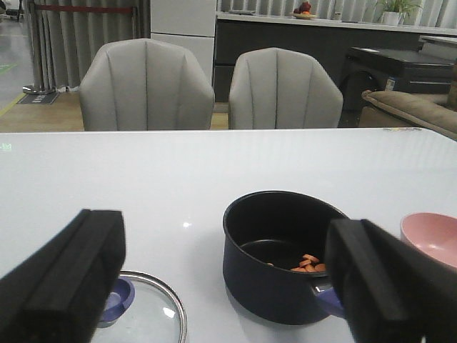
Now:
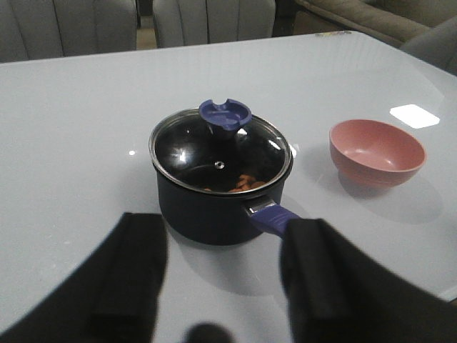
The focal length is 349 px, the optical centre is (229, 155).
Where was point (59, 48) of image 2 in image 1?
[144, 124]
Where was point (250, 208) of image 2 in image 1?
[317, 287]
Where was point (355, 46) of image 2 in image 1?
[425, 142]
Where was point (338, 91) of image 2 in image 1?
[408, 184]
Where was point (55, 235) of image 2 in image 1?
hidden
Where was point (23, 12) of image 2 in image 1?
[121, 92]
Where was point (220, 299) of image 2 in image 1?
out of view
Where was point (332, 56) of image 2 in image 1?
[400, 149]
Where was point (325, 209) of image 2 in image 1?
hidden
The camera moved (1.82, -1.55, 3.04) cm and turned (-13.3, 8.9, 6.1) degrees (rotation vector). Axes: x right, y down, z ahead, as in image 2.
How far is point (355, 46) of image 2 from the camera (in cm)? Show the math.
Match in image 1: (425, 142)
Lens distortion: small
Without the rotation = (425, 142) rotated by (13.3, -8.9, -6.1) degrees = (359, 45)
Shift in x = 359 - 355 = 4 px, too small to triangulate
Depth by eye: about 105.5 cm
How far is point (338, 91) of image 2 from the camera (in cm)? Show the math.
Match in image 1: (408, 184)
Lens distortion: small
Without the rotation = (408, 184) rotated by (13.3, -8.9, -6.1) degrees = (344, 88)
Shift in x = 344 - 338 = 6 px, too small to triangulate
Depth by eye: about 78.8 cm
